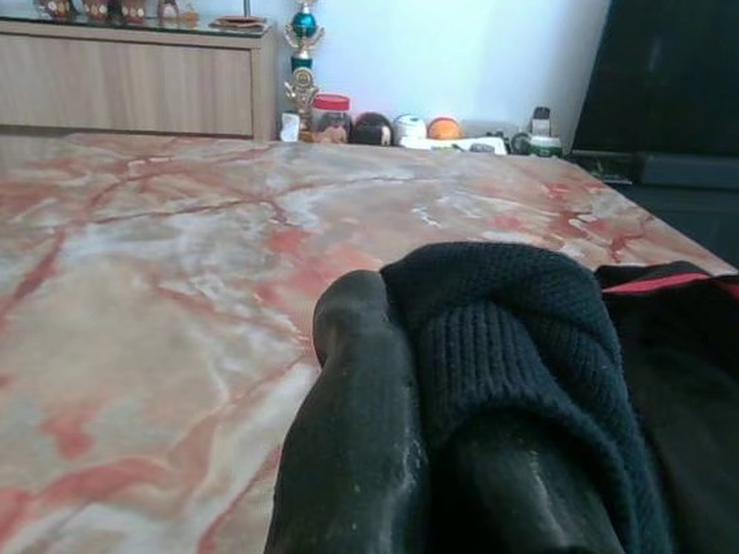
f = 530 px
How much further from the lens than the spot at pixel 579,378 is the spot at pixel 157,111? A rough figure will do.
0.85m.
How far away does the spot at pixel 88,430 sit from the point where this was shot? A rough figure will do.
0.28m.
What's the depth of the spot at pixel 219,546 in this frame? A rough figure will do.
0.23m.
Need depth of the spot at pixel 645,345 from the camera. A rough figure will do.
0.34m.
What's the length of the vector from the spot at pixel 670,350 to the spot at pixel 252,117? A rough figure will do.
0.79m.
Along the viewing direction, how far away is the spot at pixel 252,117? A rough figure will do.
0.94m.
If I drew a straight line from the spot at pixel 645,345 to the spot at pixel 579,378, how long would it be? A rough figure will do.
0.31m.
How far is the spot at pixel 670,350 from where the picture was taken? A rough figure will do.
0.33m.
